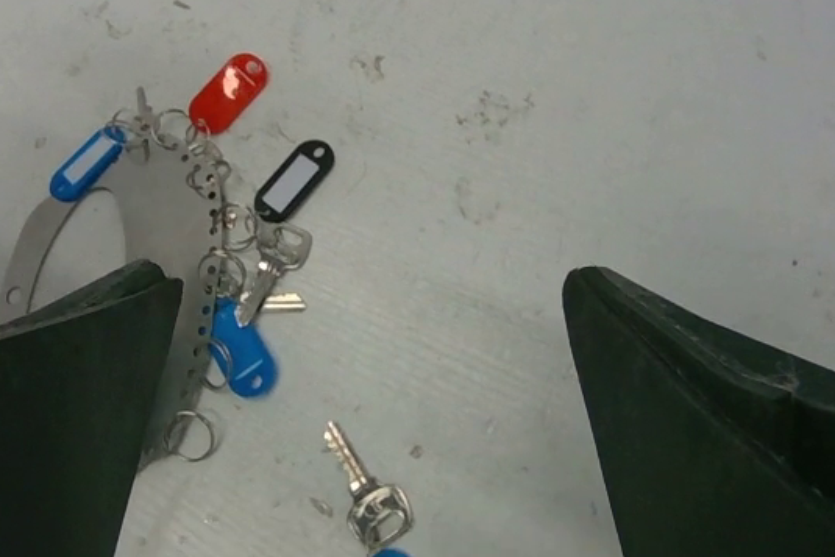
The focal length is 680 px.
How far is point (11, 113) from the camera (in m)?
0.383
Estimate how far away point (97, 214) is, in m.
0.347
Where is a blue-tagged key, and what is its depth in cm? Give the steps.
Pixel: (89, 161)
Edges: (54, 198), (123, 129)
Size in the image = sqrt((123 - 54)^2 + (198 - 129)^2) = 98 px
Real size: about 4.9 cm
Distance = focal length * real size / size in the image = 680 * 4.9 / 98 = 34.0 cm
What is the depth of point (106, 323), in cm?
11.0
